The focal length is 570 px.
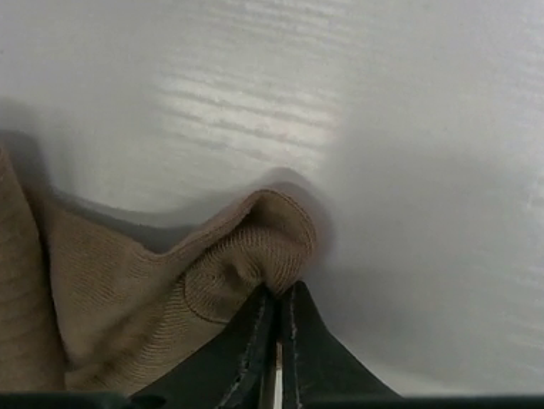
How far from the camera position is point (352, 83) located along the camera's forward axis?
0.123 metres

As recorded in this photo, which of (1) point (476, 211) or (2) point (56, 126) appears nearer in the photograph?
(1) point (476, 211)

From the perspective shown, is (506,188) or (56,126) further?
(56,126)

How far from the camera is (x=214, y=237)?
0.138 m

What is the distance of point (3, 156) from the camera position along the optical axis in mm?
139

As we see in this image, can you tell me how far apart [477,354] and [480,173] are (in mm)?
48

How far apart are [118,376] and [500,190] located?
0.116m

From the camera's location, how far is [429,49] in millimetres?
116

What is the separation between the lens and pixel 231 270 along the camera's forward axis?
14.2 centimetres

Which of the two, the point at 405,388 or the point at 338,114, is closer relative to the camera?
the point at 338,114

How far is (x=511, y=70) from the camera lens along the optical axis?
113mm

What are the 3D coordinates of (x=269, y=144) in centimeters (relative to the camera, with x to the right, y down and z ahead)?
(0.0, -1.4, 13.4)

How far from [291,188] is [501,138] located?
4.9 cm

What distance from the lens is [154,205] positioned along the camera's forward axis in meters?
0.150

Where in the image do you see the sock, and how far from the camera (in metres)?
(116, 297), 0.150 metres

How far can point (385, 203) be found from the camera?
0.131m

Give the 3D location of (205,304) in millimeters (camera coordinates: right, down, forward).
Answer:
(-17, 26, 146)

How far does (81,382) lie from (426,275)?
0.345 ft
